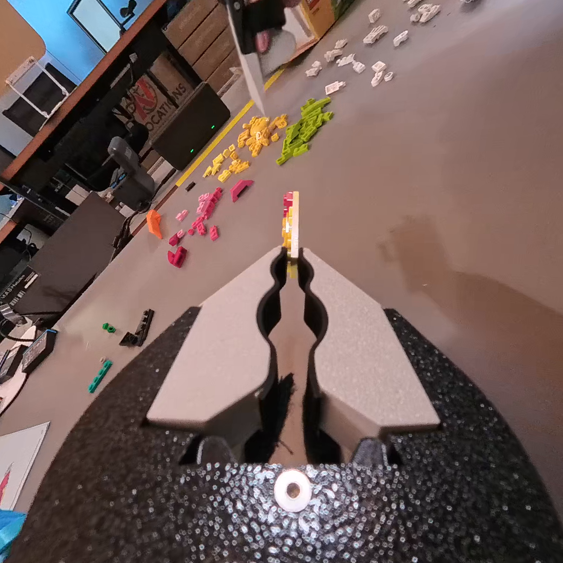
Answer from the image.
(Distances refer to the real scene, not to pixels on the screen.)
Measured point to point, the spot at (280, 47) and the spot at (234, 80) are 376.7 cm apart.
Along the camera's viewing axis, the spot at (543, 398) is 10.6 cm out.
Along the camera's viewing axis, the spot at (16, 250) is 150.1 cm out.
